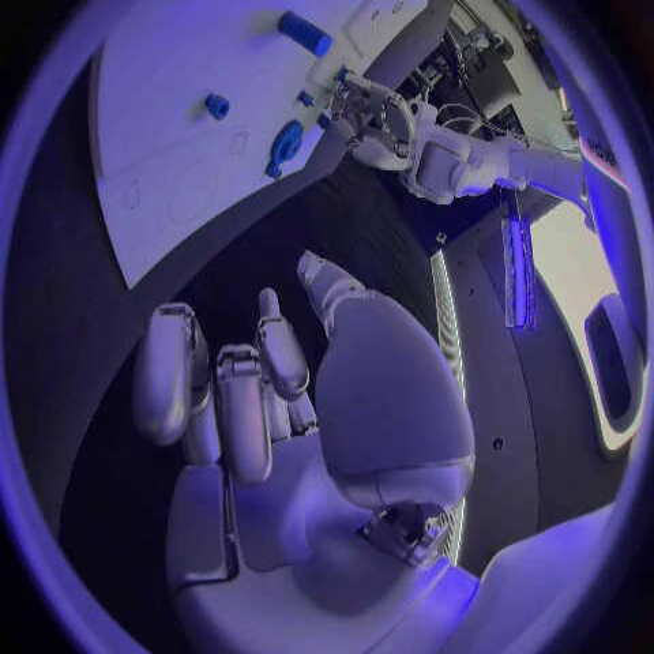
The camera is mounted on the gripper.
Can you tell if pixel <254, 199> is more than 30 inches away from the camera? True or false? False
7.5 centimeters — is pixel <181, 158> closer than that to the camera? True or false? False
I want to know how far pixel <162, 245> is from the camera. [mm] About 142 millimeters
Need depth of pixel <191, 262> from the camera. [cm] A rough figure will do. About 23 centimeters
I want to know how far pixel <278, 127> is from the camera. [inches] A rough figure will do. About 7 inches
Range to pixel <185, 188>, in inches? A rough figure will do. About 5 inches
